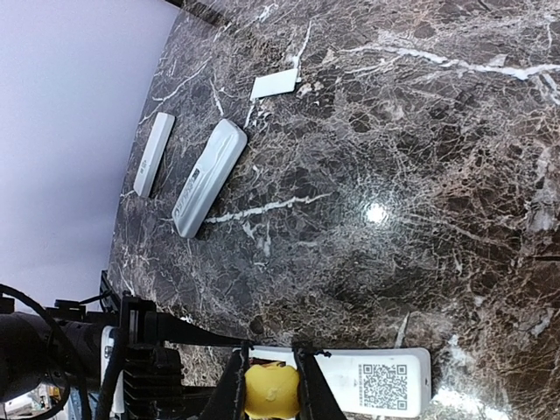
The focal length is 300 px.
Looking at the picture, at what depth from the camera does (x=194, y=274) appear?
0.31m

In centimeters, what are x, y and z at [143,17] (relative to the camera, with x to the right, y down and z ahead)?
(-32.2, -48.5, 60.0)

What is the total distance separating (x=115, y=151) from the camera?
1.989 feet

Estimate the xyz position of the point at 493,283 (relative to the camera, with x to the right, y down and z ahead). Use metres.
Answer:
(0.111, 0.037, 0.119)

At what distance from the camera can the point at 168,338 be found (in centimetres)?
18.6

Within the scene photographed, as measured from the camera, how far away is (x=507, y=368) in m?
0.10

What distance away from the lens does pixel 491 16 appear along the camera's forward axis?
128mm

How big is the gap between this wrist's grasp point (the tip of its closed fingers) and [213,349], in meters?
0.20

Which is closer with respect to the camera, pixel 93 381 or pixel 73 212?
pixel 93 381

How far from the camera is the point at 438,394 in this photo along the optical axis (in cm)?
12.4

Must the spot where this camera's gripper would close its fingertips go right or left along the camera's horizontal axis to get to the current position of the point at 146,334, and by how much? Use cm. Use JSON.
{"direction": "left", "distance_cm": 8.6}

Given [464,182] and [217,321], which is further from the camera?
[217,321]

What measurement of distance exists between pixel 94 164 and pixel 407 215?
638mm

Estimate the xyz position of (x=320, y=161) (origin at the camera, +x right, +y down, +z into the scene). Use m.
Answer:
(0.036, -0.036, 0.216)

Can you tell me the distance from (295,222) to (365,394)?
0.427 ft

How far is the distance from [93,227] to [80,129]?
0.718 ft

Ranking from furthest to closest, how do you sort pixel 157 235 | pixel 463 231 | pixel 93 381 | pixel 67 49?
1. pixel 67 49
2. pixel 157 235
3. pixel 93 381
4. pixel 463 231

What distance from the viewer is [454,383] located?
12.0 cm

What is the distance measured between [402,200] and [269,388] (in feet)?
0.44

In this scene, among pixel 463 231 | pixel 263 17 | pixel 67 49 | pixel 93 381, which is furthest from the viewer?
pixel 67 49

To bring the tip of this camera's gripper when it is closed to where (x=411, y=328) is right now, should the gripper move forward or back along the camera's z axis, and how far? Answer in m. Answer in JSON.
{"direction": "forward", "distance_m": 0.053}

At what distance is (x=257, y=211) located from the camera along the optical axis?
25.7 cm

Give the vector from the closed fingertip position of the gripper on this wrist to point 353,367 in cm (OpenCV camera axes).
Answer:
(4.5, 3.4, 5.1)

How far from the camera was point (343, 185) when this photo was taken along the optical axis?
0.649ft

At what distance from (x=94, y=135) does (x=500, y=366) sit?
0.73 metres

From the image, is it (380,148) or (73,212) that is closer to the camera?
(380,148)
